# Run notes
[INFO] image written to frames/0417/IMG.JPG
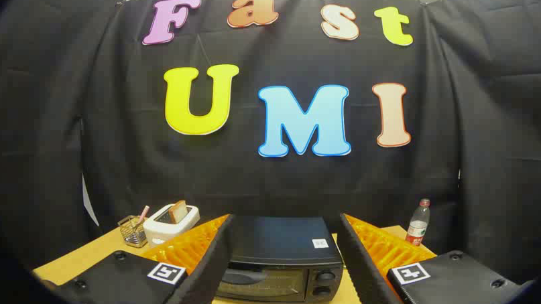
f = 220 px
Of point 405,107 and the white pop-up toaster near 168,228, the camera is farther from point 405,107.
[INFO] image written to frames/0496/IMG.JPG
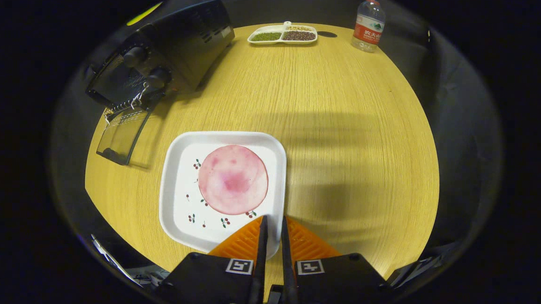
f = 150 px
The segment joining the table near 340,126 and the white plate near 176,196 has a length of twenty-four centimetres.
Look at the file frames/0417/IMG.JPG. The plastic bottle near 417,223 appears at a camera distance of fifty-three centimetres.
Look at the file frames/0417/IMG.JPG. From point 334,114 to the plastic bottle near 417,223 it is fifty-seven centimetres.
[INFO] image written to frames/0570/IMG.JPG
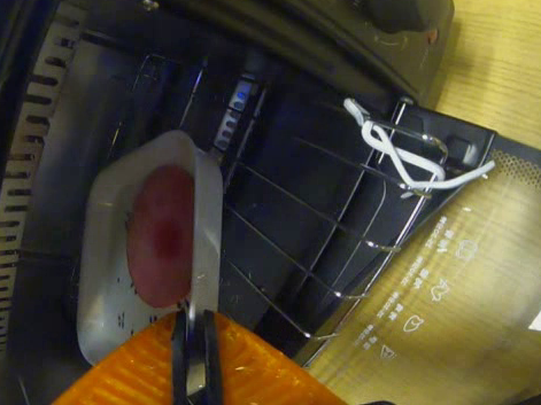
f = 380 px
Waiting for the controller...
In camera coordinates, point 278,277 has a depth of nineteen centimetres.
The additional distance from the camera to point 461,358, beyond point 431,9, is four centimetres.
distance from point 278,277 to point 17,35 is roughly sixteen centimetres
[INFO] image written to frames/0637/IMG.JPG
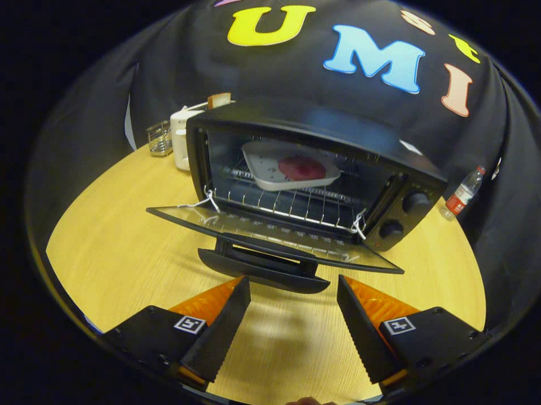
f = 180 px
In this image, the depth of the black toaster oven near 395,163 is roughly sixteen centimetres.
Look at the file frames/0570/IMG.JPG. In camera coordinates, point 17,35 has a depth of five centimetres.
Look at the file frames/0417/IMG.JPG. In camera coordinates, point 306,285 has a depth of thirty-six centimetres.
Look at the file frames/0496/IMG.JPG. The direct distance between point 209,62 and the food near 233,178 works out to twenty-four centimetres.
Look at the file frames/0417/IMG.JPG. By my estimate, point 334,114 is eighty-five centimetres from the camera.
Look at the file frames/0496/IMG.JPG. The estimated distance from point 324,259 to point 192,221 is seventeen centimetres.
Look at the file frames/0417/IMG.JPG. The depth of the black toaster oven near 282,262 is thirty-six centimetres.
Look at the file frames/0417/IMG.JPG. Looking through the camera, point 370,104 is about eighty-five centimetres away.
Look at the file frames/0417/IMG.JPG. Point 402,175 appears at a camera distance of eighty-four centimetres.
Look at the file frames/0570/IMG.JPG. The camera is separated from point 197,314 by thirteen centimetres.
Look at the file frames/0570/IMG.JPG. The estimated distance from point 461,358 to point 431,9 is sixteen centimetres.
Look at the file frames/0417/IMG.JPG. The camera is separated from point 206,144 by eighty-five centimetres.
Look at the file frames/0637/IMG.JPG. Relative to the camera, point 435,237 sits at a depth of thirty-one centimetres.
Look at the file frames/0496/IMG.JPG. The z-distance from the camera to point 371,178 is fifteen centimetres.
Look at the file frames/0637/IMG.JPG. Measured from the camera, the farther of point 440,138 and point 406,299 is point 440,138.
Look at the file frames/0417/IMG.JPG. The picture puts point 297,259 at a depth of thirty-seven centimetres.
